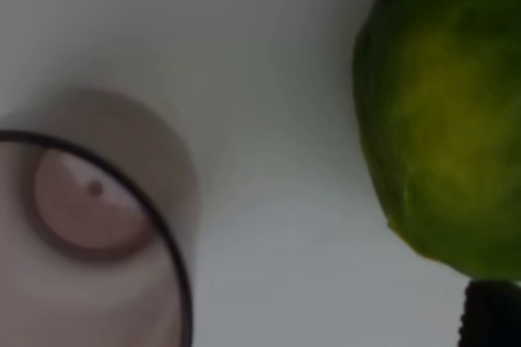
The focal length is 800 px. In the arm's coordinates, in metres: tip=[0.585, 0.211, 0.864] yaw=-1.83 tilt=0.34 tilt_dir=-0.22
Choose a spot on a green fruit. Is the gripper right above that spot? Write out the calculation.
Green fruit: at (484, 116)
Where the gripper would land: (207, 194)
Gap right in the picture ≈ 0.057 m
Gap up in the picture ≈ 0.026 m
Picture right, in the arm's axes = (cos(yaw), sin(yaw)) = (cos(-1.83), sin(-1.83)) = (-0.256, -0.967)
Picture up, in the arm's axes = (-sin(yaw), cos(yaw)) = (0.967, -0.256)
Move = gap right · picture right + gap up · picture up = 0.057 · (-0.256, -0.967) + 0.026 · (0.967, -0.256) = (0.011, -0.062) m
New position = tip + move = (0.585, 0.211) + (0.011, -0.062) = (0.596, 0.149) m
Distance to move = √(0.011² + (-0.062)²) = 0.063 m
Lined up (within 0.02 m)? 0.063 ≥ 0.02, so no
